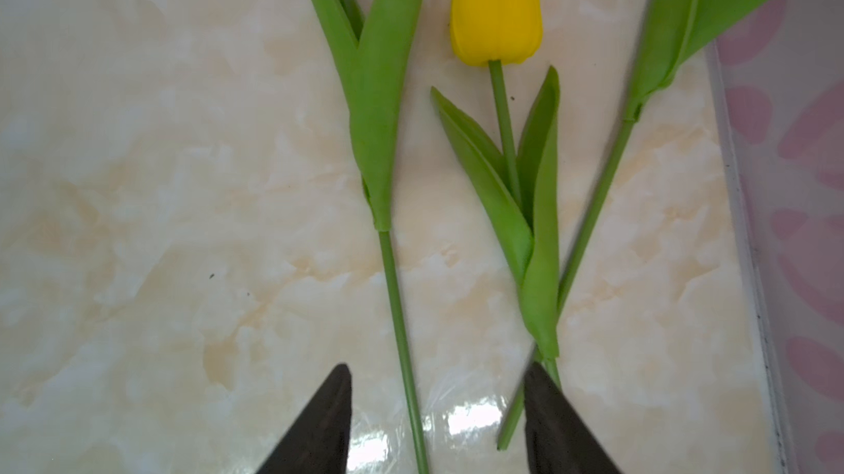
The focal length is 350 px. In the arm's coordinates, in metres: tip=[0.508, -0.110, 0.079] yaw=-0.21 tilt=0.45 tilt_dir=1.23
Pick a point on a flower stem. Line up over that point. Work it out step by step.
Flower stem: at (385, 235)
Spot straight below the gripper: (423, 305)
Error right in the picture ≈ -0.017 m
Error up in the picture ≈ 0.030 m
Picture right, in the arm's axes = (cos(yaw), sin(yaw)) = (cos(-0.21), sin(-0.21)) = (0.978, -0.208)
Picture up, in the arm's axes = (-sin(yaw), cos(yaw)) = (0.208, 0.978)
Move = error right × picture right + error up × picture up = -0.017 × (0.978, -0.208) + 0.030 × (0.208, 0.978) = (-0.010, 0.033) m
Target = tip + move = (0.508, -0.110) + (-0.010, 0.033) = (0.498, -0.077) m
Distance to move = √((-0.010)² + 0.033²) = 0.034 m
Already lined up (within 0.02 m)? 0.034 ≥ 0.02, so no
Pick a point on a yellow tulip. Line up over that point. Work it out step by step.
Yellow tulip: at (495, 19)
Spot straight below the gripper: (423, 305)
Error right in the picture ≈ 0.024 m
Error up in the picture ≈ 0.104 m
Picture right, in the arm's axes = (cos(yaw), sin(yaw)) = (cos(-0.21), sin(-0.21)) = (0.978, -0.208)
Picture up, in the arm's axes = (-sin(yaw), cos(yaw)) = (0.208, 0.978)
Move = error right × picture right + error up × picture up = 0.024 × (0.978, -0.208) + 0.104 × (0.208, 0.978) = (0.045, 0.097) m
Target = tip + move = (0.508, -0.110) + (0.045, 0.097) = (0.553, -0.013) m
Distance to move = √(0.045² + 0.097²) = 0.107 m
Already lined up (within 0.02 m)? 0.107 ≥ 0.02, so no
